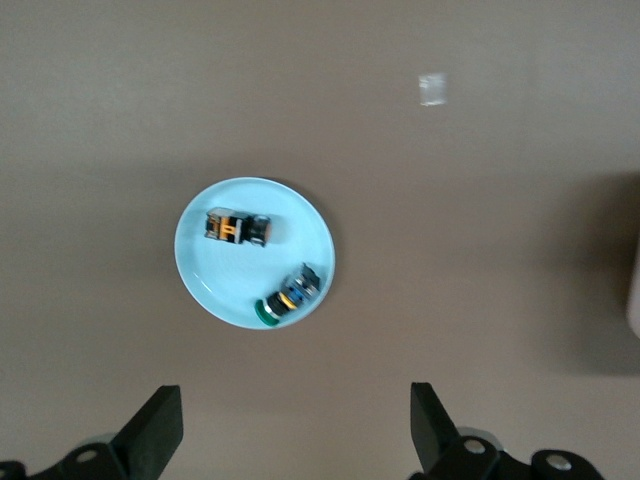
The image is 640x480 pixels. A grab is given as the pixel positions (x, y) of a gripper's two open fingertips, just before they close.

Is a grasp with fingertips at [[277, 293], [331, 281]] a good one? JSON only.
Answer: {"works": false, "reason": "too_narrow"}

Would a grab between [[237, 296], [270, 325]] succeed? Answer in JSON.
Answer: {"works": false, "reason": "off_balance"}

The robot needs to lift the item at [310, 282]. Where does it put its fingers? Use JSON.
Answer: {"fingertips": [[280, 271], [327, 303]]}

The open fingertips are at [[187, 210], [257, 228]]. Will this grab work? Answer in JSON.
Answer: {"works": false, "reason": "finger_hits_object"}

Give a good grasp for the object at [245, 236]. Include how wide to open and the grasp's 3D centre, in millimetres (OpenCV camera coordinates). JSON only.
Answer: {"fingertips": [[238, 253], [242, 191]], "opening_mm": 73, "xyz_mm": [-94, -24, 442]}

